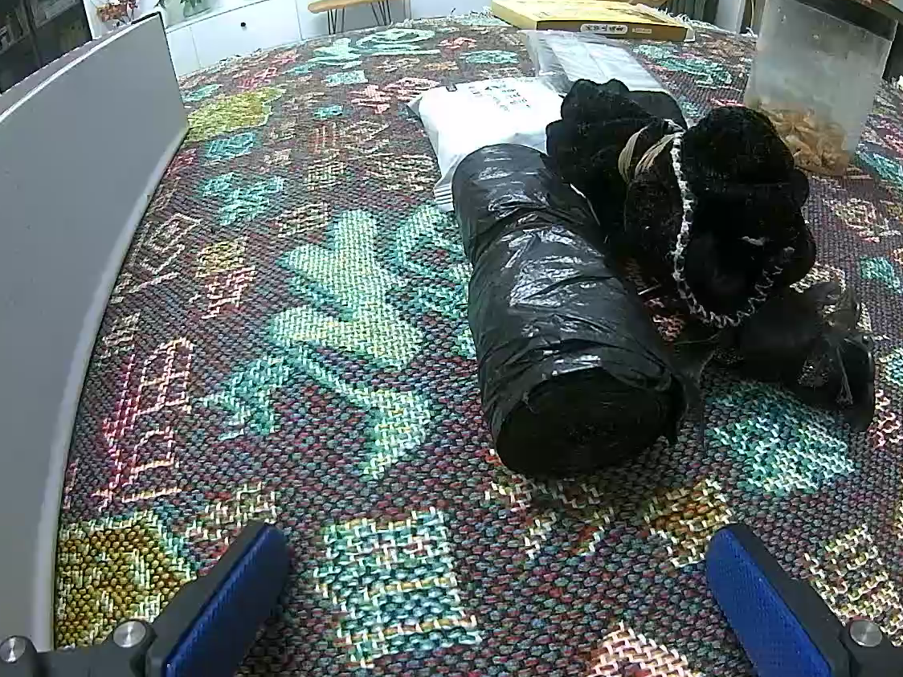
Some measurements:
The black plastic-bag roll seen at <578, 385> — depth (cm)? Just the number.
9.3
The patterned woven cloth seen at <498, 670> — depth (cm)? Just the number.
9.3
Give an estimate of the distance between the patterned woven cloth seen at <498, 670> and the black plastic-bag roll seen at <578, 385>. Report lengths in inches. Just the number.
2.5
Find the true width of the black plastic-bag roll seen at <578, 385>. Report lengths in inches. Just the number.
1.4
